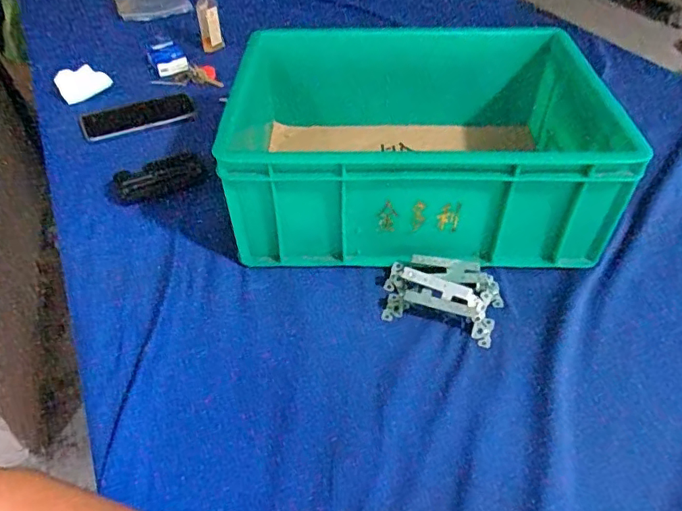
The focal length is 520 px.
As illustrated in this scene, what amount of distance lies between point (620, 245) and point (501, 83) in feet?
0.900

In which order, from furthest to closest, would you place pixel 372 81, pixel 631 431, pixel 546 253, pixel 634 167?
pixel 372 81, pixel 546 253, pixel 634 167, pixel 631 431

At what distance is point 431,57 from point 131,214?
42.7 cm

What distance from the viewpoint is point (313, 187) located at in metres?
0.495

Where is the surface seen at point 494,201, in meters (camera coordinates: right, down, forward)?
(0.149, -0.053, 0.508)

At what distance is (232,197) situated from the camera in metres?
0.494

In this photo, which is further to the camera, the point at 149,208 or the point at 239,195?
the point at 149,208

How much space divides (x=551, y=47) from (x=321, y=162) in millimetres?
394

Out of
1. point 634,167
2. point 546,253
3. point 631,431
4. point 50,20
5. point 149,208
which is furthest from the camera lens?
point 50,20

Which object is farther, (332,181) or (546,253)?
(546,253)

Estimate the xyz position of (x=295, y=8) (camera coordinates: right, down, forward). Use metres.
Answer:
(-0.122, -0.657, 1.396)

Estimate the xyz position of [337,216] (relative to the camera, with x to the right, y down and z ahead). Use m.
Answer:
(-0.004, -0.039, 0.527)

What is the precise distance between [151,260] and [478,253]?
1.169 ft

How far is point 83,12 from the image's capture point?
118.5 centimetres

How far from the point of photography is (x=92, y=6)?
115.7 cm

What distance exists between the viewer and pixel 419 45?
0.669 metres

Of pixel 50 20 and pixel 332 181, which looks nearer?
pixel 332 181

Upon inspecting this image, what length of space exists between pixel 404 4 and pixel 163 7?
70.8 cm

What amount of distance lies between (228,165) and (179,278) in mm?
157

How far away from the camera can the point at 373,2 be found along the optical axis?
1.459 m

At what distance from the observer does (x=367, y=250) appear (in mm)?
561

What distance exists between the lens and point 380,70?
0.692 m

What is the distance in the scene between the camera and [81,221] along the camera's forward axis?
601mm
